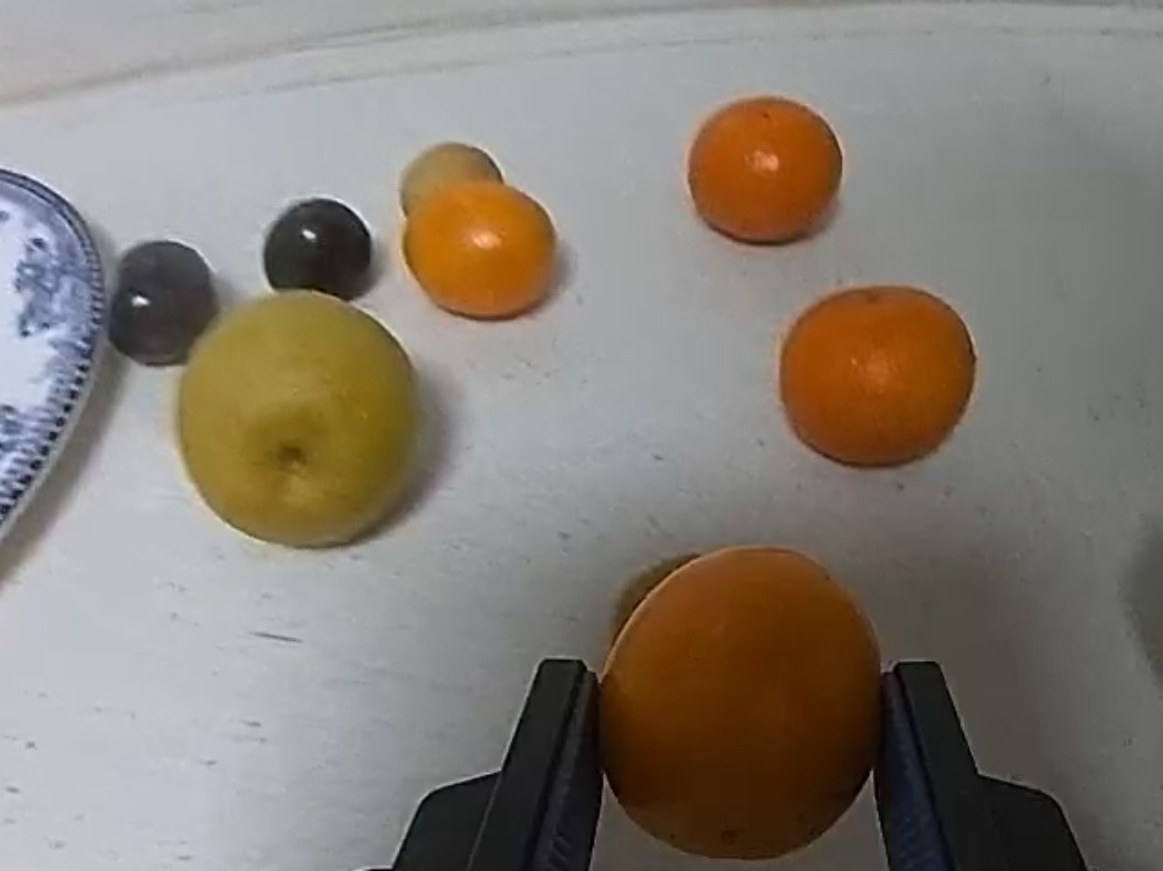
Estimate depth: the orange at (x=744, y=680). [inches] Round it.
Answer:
4
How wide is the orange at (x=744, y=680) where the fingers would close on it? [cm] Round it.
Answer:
3
